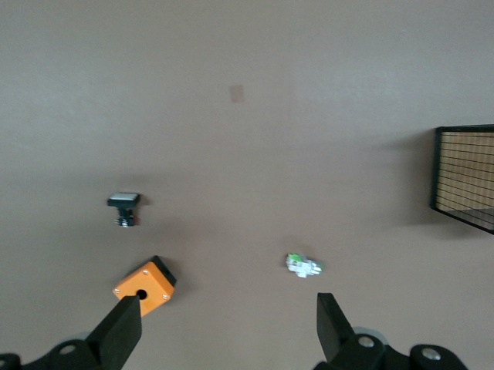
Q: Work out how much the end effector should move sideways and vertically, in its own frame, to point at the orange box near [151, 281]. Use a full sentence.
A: In the gripper's frame, pointing the fingers straight at the orange box near [151, 281] calls for a shift of 0.163 metres left and 0.134 metres down.
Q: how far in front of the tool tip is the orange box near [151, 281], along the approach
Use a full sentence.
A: The remaining forward travel before the fingers are even with the orange box near [151, 281] is 0.351 metres.
